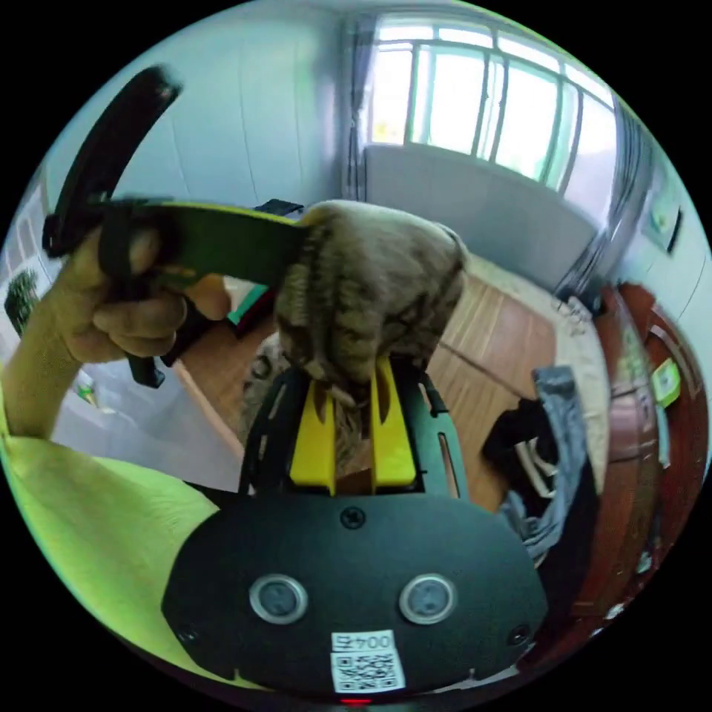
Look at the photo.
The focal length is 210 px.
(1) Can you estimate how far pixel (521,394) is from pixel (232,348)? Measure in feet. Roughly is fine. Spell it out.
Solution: four feet
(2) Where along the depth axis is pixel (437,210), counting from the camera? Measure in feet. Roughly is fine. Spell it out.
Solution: six feet
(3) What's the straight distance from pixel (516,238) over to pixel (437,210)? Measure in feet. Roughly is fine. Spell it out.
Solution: three feet
